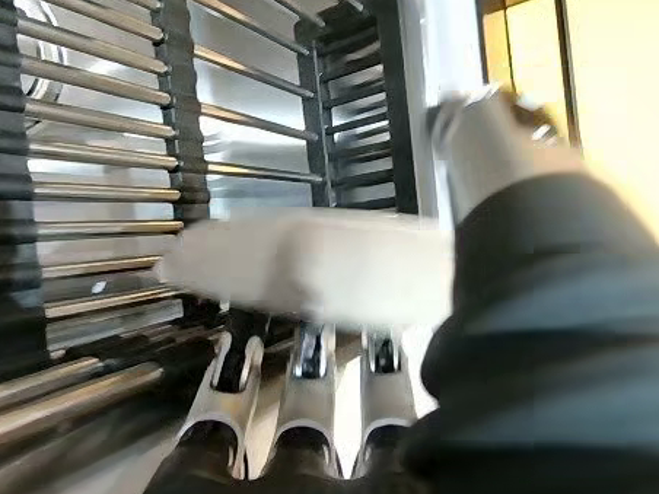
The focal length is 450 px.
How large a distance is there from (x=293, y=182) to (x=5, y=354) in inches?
6.92

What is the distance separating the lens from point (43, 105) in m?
0.171

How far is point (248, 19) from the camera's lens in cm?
26.6

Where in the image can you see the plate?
[303, 263]

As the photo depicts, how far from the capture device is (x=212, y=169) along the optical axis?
0.753 feet

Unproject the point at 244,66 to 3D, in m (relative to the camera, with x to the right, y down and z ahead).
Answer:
(-0.048, -0.103, 0.256)

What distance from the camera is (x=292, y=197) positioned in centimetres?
28.8

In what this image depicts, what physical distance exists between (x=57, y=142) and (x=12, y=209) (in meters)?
0.032

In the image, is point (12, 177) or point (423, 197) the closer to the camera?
point (12, 177)

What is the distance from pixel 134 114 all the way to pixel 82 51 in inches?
1.23

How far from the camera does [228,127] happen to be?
10.05 inches

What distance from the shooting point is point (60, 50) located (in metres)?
0.186

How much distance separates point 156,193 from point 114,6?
0.085m

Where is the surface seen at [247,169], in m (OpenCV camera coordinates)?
(-0.046, -0.043, 0.250)

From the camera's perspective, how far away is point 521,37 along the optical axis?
0.402 metres

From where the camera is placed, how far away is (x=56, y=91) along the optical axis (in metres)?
0.183

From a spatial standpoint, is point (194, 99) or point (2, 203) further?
point (194, 99)

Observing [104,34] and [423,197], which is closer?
[104,34]

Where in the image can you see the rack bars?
[70, 174]
